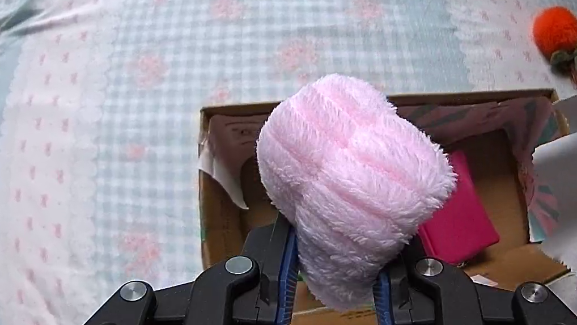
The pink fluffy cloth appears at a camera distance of eight centimetres.
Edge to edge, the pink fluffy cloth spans five centimetres.
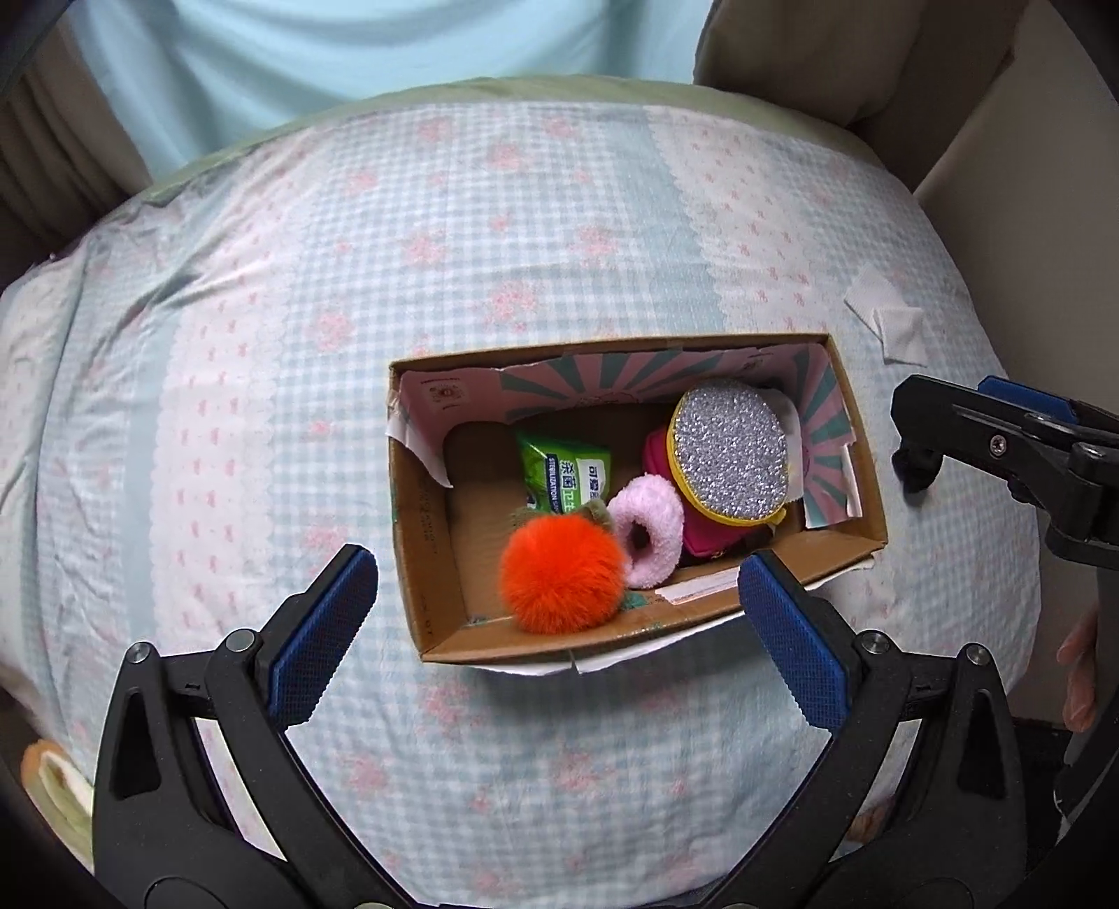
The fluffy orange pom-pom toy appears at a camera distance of twenty-two centimetres.
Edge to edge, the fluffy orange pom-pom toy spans seven centimetres.
